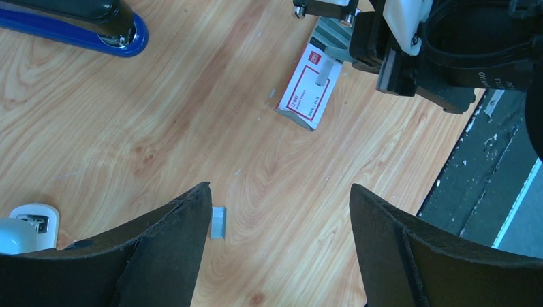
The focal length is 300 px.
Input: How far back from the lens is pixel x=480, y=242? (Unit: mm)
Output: I'd estimate 346 mm.
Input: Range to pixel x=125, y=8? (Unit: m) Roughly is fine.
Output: Approximately 0.19 m.
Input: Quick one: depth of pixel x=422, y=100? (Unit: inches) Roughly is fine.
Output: 12 in, roughly.
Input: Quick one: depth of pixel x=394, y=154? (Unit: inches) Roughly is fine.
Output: Somewhere near 12 in.
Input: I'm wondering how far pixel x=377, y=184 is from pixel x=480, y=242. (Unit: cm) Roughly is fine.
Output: About 16 cm, straight-line.
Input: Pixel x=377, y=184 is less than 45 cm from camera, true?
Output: Yes.
